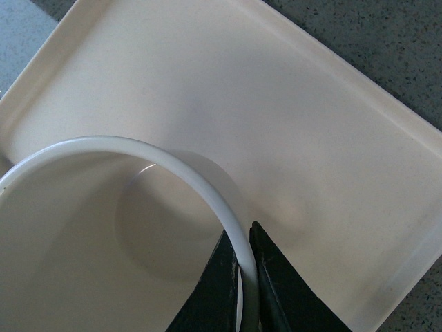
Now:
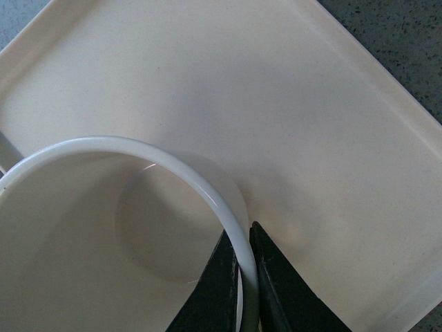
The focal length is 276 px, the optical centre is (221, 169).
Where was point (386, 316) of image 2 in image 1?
[381, 289]
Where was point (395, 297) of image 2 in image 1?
[387, 270]
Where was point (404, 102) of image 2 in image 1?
[369, 88]
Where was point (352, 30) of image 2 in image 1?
[313, 31]
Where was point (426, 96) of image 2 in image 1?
[389, 80]
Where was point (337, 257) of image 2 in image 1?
[327, 239]
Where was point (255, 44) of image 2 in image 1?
[226, 56]
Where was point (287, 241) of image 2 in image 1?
[279, 229]
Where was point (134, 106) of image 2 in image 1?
[126, 125]
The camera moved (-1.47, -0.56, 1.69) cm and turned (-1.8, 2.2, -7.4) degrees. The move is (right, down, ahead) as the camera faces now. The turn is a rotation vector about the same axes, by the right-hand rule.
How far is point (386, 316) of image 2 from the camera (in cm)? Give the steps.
Match in image 1: (381, 289)
Lens distortion: small
Without the rotation = (381, 289) rotated by (1.8, -2.2, 7.4) degrees = (350, 295)
Parallax in x = 350 - 386 = -36 px
Pixels from centre = 350 - 221 = 129 px
Depth = (focal length * move right - pixels from centre * move ahead) / parallax = (276 * (-1.47) - 129 * 1.69) / (-36) = (-405.72 - 218.01) / (-36) = -623.73 / (-36) = 17.3 cm
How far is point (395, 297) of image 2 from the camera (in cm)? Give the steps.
Match in image 1: (387, 270)
Lens distortion: small
Without the rotation = (387, 270) rotated by (1.8, -2.2, 7.4) degrees = (358, 277)
Parallax in x = 358 - 395 = -37 px
Pixels from centre = 358 - 221 = 137 px
Depth = (focal length * move right - pixels from centre * move ahead) / parallax = (276 * (-1.47) - 137 * 1.69) / (-37) = (-405.72 - 231.53) / (-37) = -637.25 / (-37) = 17.2 cm
